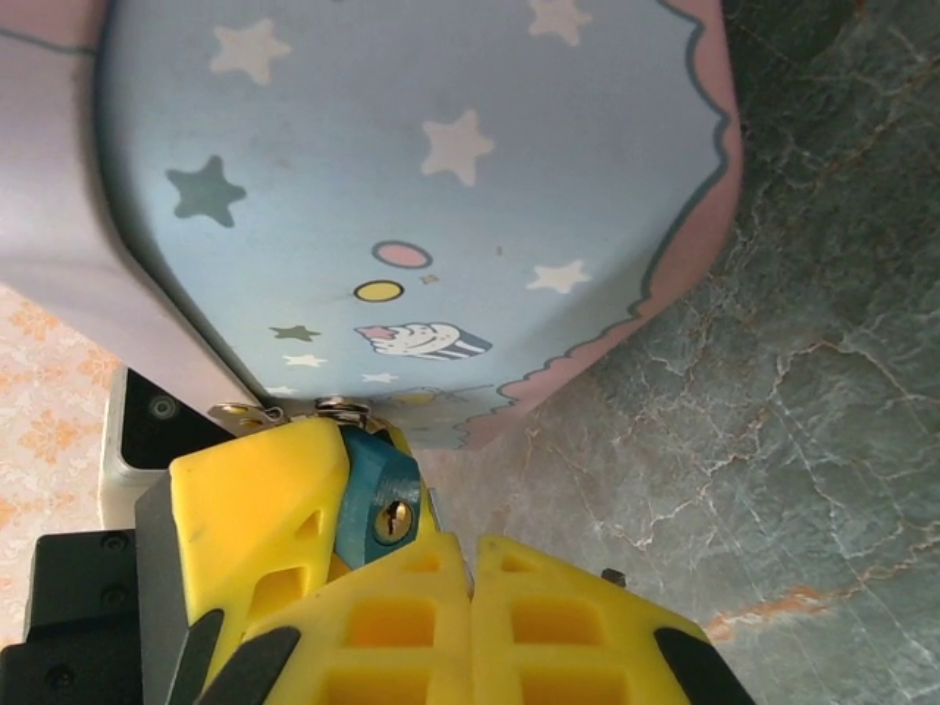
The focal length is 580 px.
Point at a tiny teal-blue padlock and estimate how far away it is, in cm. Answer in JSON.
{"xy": [367, 497], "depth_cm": 10.7}
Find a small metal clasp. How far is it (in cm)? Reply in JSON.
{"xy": [335, 406], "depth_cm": 11.4}
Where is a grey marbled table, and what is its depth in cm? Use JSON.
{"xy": [793, 367], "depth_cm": 11.3}
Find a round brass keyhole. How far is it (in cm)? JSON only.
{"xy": [394, 517], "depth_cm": 11.2}
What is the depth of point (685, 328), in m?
0.140
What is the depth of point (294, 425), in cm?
11.6
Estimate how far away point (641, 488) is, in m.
0.170
